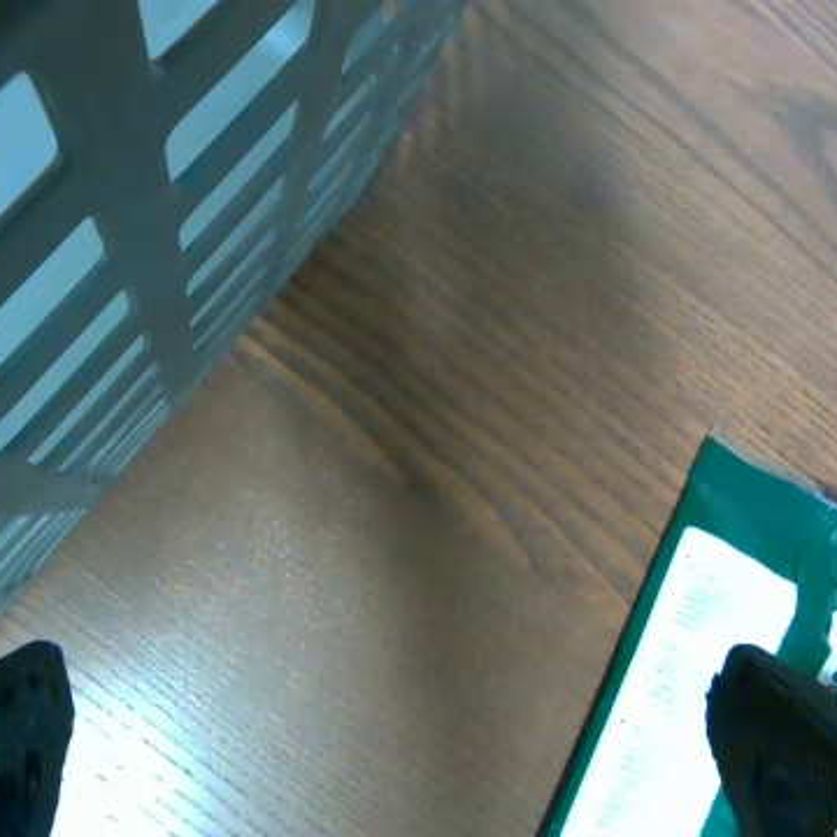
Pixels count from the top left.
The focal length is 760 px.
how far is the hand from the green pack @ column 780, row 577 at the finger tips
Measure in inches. 10.4
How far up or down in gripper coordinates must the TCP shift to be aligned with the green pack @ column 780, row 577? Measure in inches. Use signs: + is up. -4.7
